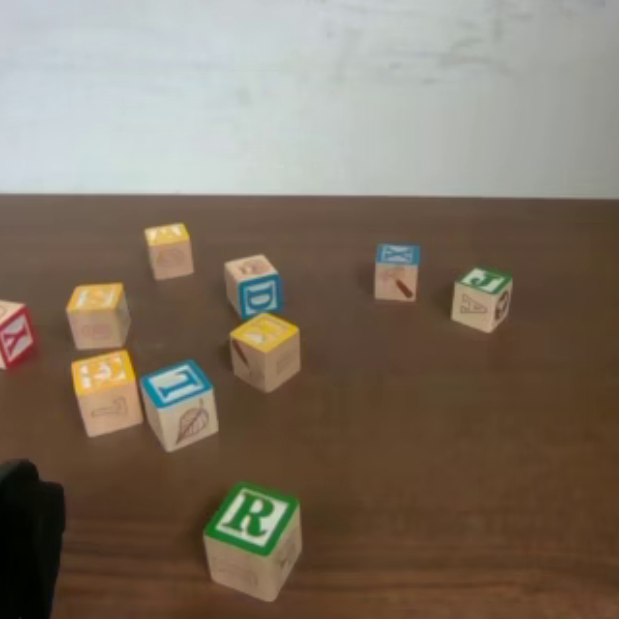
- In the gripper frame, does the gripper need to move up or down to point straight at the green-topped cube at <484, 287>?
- Down.
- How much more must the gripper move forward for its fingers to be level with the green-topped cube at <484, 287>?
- 12.1 inches.
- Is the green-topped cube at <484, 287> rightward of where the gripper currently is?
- Yes.
